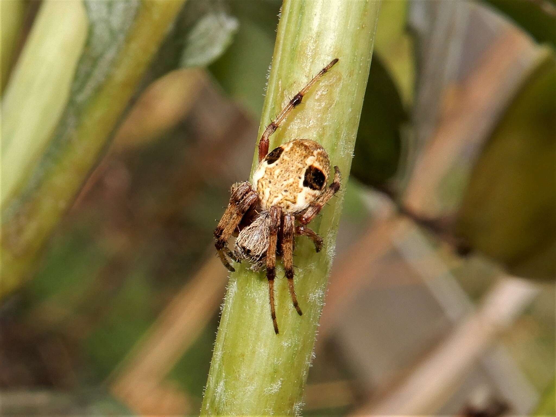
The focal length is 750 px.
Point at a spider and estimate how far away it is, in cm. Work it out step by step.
Pixel: (278, 203)
Opposite edges: (274, 329), (336, 58)
Size in pixels = sqrt((336 - 274)^2 + (329 - 58)^2) = 278 px
True size: about 2.0 cm
Distance from the camera = focal length * true size / size in pixels = 750 * 2.0 / 278 = 5.4 cm
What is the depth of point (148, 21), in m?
0.046
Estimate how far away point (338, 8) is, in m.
0.038
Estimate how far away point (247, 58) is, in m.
0.067
